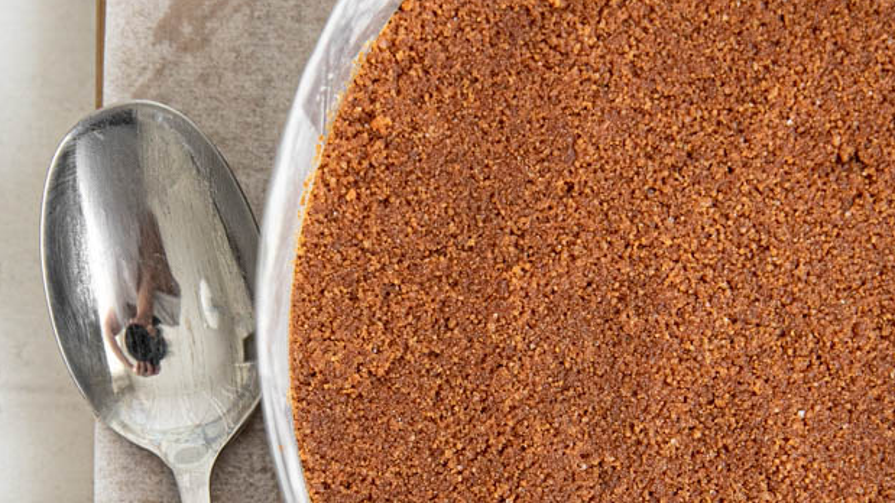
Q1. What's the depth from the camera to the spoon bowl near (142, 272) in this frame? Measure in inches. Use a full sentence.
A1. The spoon bowl near (142, 272) appears at a camera distance of 10.9in.

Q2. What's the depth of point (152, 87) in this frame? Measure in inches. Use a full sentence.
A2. Point (152, 87) appears at a camera distance of 11.1in.

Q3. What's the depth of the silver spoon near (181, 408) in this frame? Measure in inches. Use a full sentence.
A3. The silver spoon near (181, 408) appears at a camera distance of 10.8in.

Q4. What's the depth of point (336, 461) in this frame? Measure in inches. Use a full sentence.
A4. Point (336, 461) appears at a camera distance of 10.5in.

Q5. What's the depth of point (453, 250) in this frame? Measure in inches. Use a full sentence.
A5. Point (453, 250) appears at a camera distance of 10.4in.

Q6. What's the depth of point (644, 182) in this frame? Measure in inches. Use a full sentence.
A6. Point (644, 182) appears at a camera distance of 10.5in.

